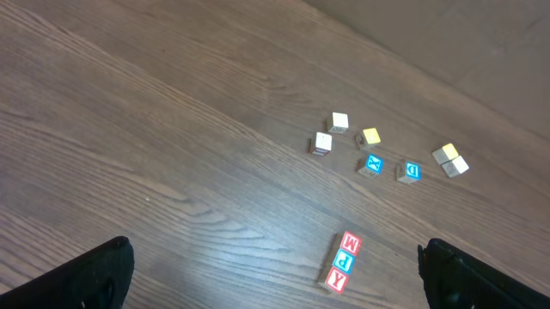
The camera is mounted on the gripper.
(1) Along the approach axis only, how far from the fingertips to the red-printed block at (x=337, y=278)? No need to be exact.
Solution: 23cm
